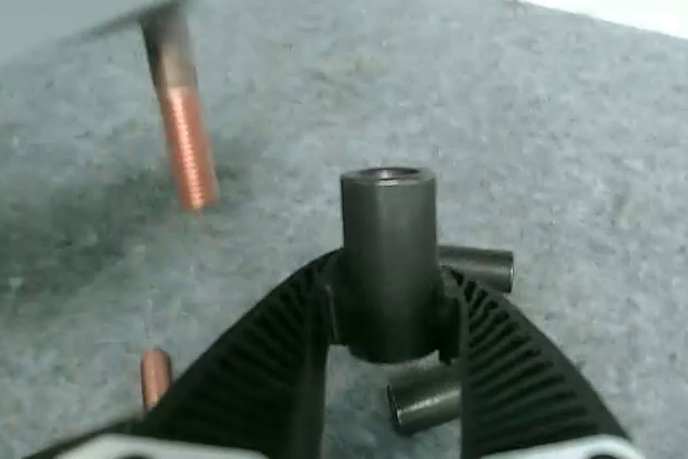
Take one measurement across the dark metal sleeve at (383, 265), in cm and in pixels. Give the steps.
Physical size ≈ 1.9 cm
Opposite edges: (340, 268), (438, 262)
Apparent size = √((438 - 340)² + (268 - 262)²) = 98 px
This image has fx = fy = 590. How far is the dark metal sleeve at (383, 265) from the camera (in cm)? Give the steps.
Depth = focal length · physical size / apparent size = 590 · 1.9 / 98 = 11.4 cm
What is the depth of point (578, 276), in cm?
25.0
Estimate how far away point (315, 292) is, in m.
0.112
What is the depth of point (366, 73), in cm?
38.3
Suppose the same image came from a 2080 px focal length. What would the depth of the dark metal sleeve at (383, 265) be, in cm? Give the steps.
Depth = focal length · physical size / apparent size = 2080 · 1.9 / 98 = 40.3 cm
